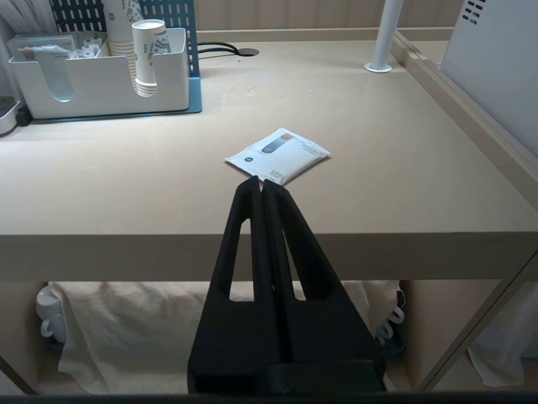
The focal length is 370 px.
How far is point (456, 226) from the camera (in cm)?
42.5
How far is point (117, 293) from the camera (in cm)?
75.2
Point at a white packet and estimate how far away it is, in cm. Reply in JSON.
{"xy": [285, 153], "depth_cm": 53.4}
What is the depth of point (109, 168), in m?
0.530
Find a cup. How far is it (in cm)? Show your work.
Pixel: (148, 28)
Edges: (135, 53), (170, 50)
Size in the image = √((170 - 135)² + (53 - 50)²) = 35 px
True size ≈ 5.6 cm
Distance = focal length · true size / size in the image = 370 · 5.6 / 35 = 59.2 cm
